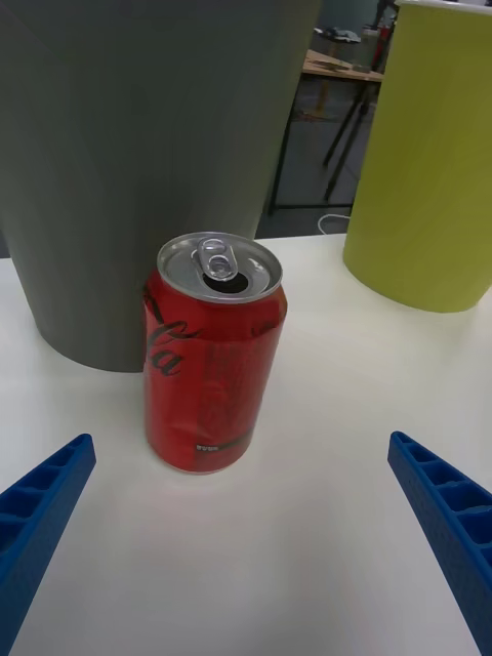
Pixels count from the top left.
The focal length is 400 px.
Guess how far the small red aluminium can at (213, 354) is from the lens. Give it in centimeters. That's 16.7 centimeters.
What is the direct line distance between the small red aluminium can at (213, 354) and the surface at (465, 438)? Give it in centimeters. Estimated: 21.4 centimeters.
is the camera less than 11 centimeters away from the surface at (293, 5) no
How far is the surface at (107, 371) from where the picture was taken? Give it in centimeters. The depth is 28.0 centimeters.
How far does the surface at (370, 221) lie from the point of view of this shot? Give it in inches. The surface at (370, 221) sits about 15.6 inches away.
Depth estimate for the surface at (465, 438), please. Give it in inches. Somewhere near 11.1 inches.
